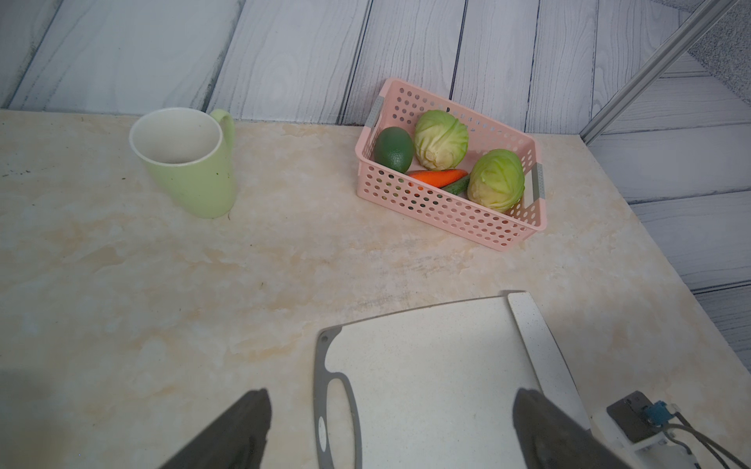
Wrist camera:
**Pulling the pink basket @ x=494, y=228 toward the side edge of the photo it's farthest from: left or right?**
left

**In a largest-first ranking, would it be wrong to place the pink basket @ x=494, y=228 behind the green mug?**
yes

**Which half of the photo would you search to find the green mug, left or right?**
left

